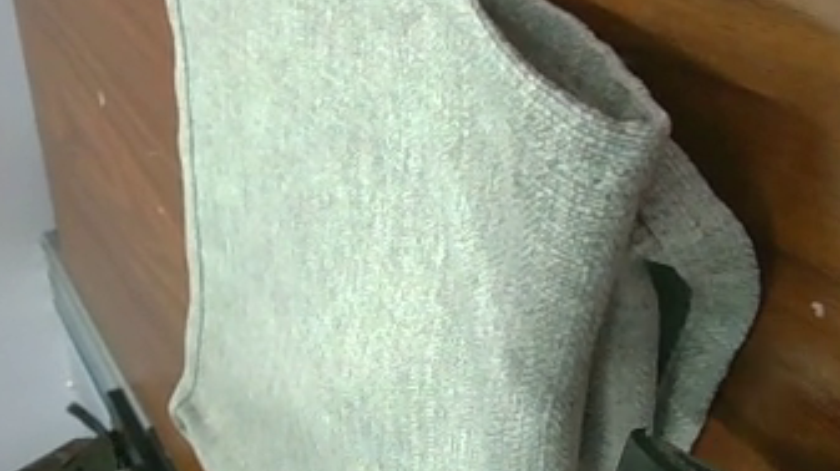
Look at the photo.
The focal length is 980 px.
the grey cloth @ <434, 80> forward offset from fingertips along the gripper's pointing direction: 79 mm.
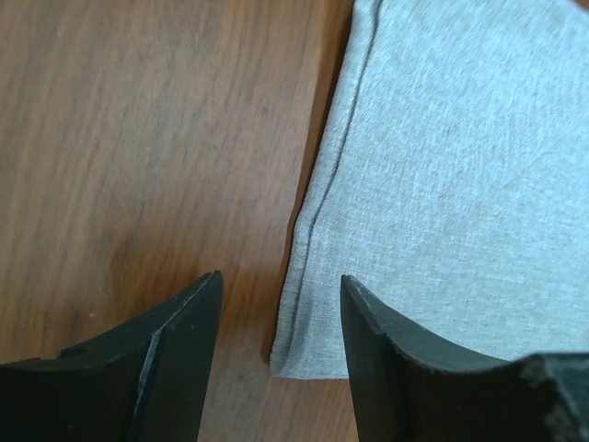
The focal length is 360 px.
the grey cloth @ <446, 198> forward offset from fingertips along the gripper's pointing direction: 68 mm.
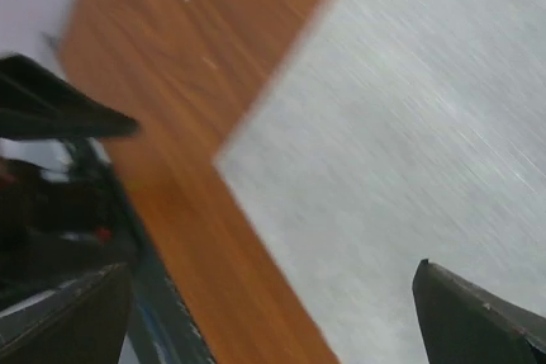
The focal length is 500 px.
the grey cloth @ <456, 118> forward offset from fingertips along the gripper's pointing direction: 142 mm.
